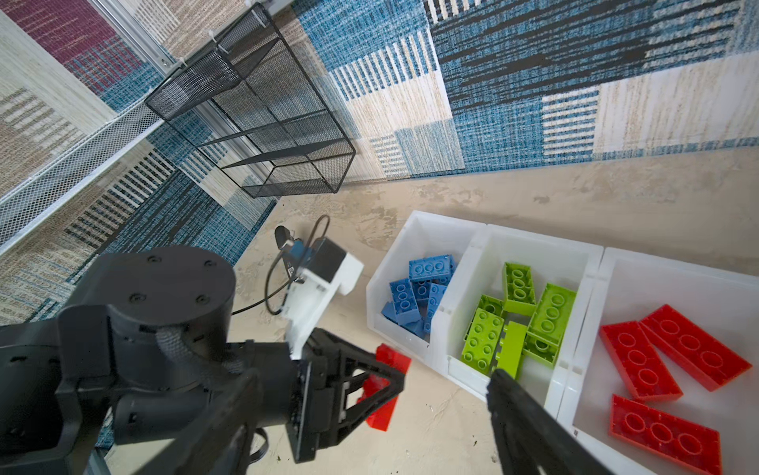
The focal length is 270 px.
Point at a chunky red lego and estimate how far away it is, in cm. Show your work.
Position in the image: (649, 381)
Edge pixels: (620, 375), (656, 352)
Apparent span = √((656 - 620)² + (375 - 352)²) = 43 px
Physical span ≈ 4.0 cm
Depth = focal length × physical span / apparent span = 270 × 4.0 / 43 = 25.1 cm
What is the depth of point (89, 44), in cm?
56.2
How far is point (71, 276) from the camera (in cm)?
55.4
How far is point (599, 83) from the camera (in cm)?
37.2
